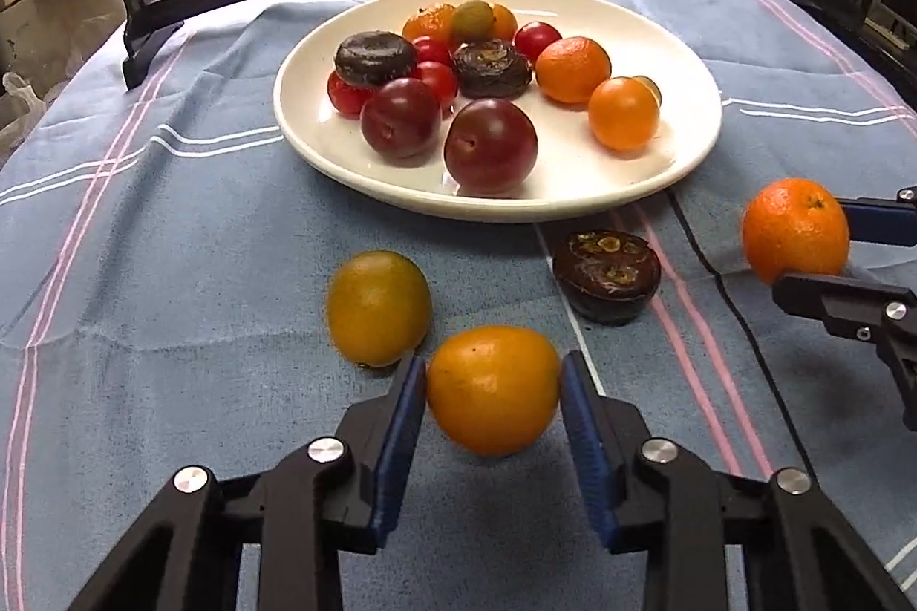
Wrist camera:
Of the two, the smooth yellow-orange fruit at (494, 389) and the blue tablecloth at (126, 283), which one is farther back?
the blue tablecloth
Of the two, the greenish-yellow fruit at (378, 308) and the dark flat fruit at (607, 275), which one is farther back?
the dark flat fruit
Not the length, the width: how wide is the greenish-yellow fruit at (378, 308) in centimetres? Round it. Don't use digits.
four centimetres
